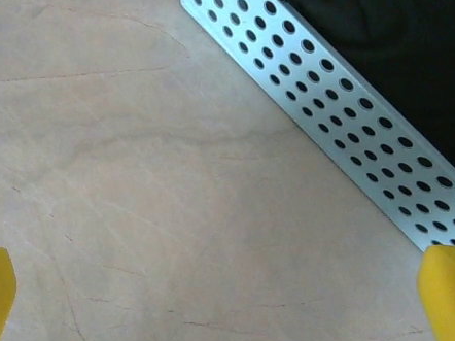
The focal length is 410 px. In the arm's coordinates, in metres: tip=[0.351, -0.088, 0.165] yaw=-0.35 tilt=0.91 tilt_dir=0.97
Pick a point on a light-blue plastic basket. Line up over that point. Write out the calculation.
Light-blue plastic basket: at (321, 88)
Going straight down, the gripper lands at: (131, 283)
Gap right in the image ≈ 0.093 m
Gap up in the image ≈ 0.104 m
Image right, in the arm's axes = (cos(yaw), sin(yaw)) = (cos(-0.35), sin(-0.35)) = (0.939, -0.343)
Image up, in the arm's axes = (-sin(yaw), cos(yaw)) = (0.343, 0.939)
Move = gap right × image right + gap up × image up = 0.093 × (0.939, -0.343) + 0.104 × (0.343, 0.939) = (0.123, 0.066) m
New position = tip + move = (0.351, -0.088) + (0.123, 0.066) = (0.474, -0.022) m
Length of the move = √(0.123² + 0.066²) = 0.140 m
Lined up before moving (within 0.02 m)? 0.140 ≥ 0.02, so no
